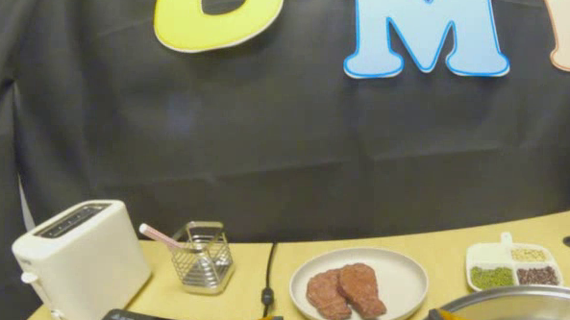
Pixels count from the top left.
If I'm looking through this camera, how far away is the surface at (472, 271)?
399 mm.

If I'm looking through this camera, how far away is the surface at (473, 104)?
574 mm.

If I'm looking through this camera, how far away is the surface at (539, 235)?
468 mm.

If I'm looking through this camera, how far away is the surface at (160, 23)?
621 mm.

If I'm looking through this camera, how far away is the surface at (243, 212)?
695 mm.

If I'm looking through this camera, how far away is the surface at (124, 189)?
710 mm.

